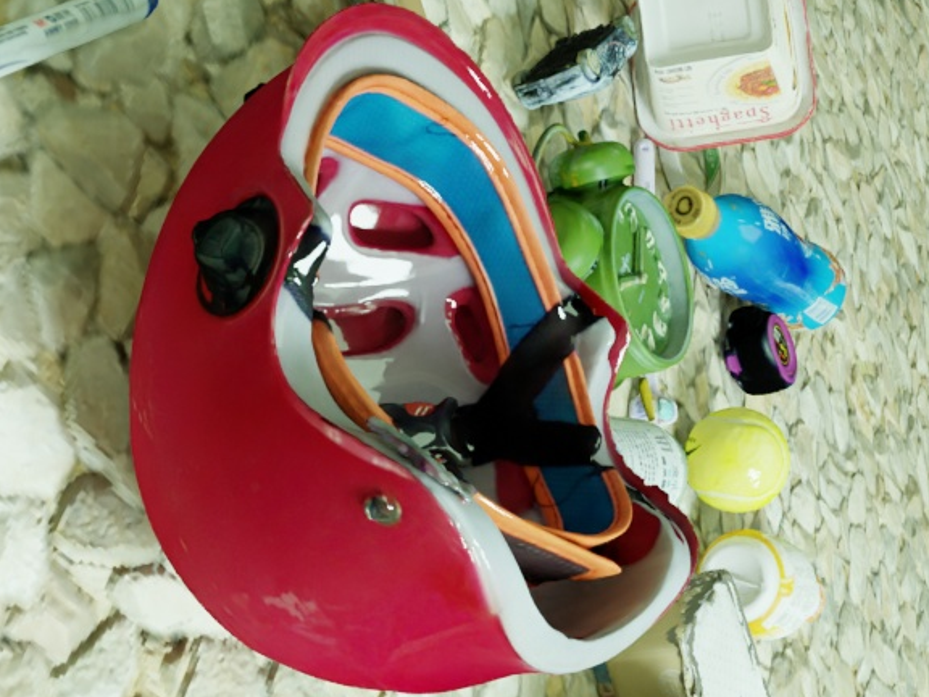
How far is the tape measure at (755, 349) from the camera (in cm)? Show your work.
Endpoints: (756, 305), (756, 395)
Physical span ≈ 6.2 cm
Apparent span = 395 − 305 = 90 px
Focal length ≈ 1480 px
Distance from the camera = focal length × physical span / apparent span = 1480 × 6.2 / 90 = 102.0 cm
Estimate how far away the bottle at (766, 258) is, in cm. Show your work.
Endpoints: (663, 203), (844, 299)
Physical span ≈ 13.9 cm
Apparent span = √((844 − 663)² + (299 − 203)²) = 205 px
Distance from the camera = focal length × physical span / apparent span = 1480 × 13.9 / 205 = 100.4 cm
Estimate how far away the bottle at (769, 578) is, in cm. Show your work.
Endpoints: (727, 533), (801, 628)
Physical span ≈ 7.5 cm
Apparent span = √((801 − 727)² + (628 − 533)²) = 120 px
Distance from the camera = focal length × physical span / apparent span = 1480 × 7.5 / 120 = 92.5 cm
